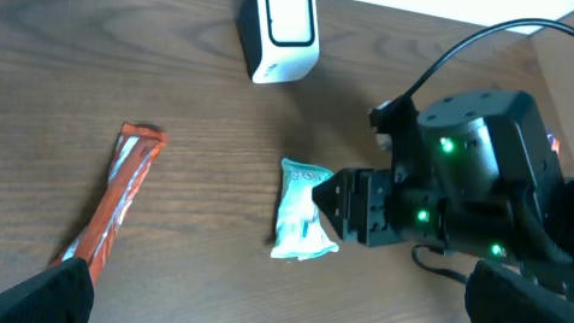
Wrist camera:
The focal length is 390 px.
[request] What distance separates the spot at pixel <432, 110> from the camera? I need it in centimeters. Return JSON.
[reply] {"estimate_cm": 27.8}
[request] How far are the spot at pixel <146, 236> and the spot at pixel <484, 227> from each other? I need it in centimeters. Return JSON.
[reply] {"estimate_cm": 31.7}
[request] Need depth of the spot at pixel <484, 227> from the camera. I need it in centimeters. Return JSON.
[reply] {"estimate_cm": 27.1}
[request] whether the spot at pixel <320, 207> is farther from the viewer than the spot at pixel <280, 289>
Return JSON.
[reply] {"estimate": false}
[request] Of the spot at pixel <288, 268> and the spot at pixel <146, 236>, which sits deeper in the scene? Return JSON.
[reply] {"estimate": "spot at pixel <288, 268>"}
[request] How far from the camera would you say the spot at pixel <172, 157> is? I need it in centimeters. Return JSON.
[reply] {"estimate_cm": 44.6}
